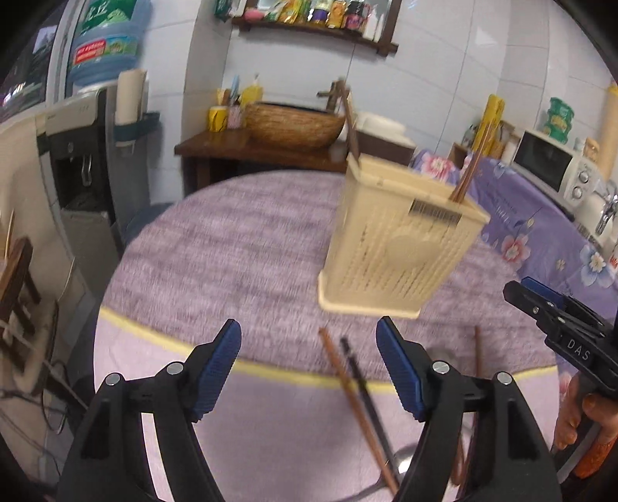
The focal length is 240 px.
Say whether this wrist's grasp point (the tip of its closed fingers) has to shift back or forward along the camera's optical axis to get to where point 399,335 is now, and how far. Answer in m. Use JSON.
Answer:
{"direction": "back", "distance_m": 0.036}

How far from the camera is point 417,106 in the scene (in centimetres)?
94.8

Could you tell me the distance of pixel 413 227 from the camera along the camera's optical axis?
0.609ft

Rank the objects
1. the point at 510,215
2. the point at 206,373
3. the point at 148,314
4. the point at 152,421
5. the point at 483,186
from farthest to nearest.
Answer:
the point at 483,186 → the point at 510,215 → the point at 148,314 → the point at 152,421 → the point at 206,373

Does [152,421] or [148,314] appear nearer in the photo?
[152,421]

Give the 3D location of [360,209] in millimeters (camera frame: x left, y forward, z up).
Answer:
(-40, 178, 39)

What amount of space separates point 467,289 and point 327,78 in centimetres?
107.2

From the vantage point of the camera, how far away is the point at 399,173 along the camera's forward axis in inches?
8.75

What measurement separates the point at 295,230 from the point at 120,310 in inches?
10.77

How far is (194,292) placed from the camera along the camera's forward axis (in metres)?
0.240

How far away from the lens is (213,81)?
2.486 feet

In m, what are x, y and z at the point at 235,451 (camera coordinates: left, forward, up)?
(0.058, 0.131, -0.148)

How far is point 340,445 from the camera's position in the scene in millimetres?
151

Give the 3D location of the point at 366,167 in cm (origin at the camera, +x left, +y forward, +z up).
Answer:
(-5.7, 21.9, 9.2)

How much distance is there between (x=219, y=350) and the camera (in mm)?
86

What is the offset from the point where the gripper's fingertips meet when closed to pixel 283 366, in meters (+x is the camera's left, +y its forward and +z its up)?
(0.023, 0.070, -0.063)

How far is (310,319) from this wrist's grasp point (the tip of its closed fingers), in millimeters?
120

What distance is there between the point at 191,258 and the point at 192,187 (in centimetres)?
74.1

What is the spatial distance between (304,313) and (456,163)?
1310mm

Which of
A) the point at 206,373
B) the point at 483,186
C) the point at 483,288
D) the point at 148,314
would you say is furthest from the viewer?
the point at 483,186

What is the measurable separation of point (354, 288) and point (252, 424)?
0.164m

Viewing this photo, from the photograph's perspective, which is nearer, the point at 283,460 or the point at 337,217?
the point at 283,460

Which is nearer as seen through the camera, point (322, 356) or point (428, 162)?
point (322, 356)

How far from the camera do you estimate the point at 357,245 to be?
203 millimetres

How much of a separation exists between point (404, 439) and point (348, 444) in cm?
5.5

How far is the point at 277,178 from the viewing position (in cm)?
51.0

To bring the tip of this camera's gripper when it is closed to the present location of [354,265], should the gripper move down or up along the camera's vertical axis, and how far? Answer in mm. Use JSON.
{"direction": "up", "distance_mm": 29}
